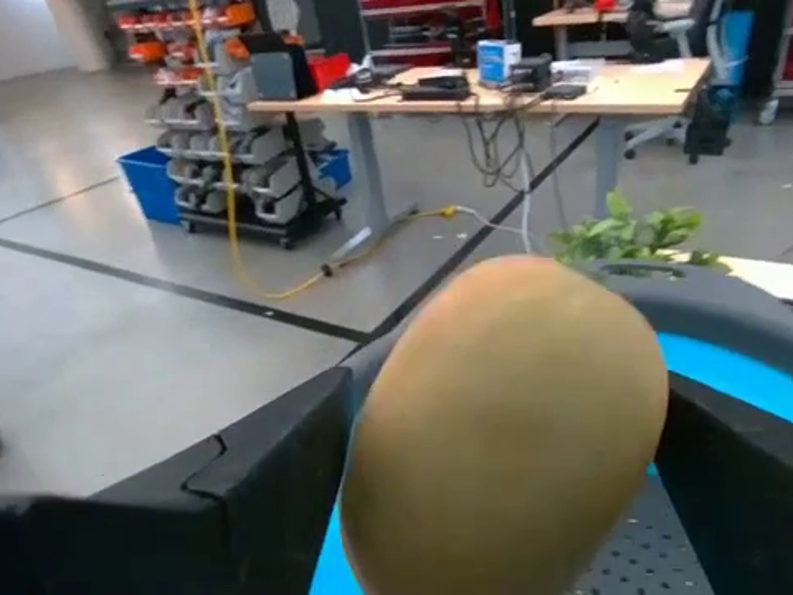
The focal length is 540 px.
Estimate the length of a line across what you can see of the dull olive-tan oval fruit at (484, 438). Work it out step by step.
Real size ≈ 4.4 cm
Edges: (374, 383), (624, 508)
Size in the image = sqrt((624 - 374)^2 + (508 - 383)^2) = 280 px
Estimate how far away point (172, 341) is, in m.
2.216
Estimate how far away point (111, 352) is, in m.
2.190
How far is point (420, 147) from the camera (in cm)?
378.3
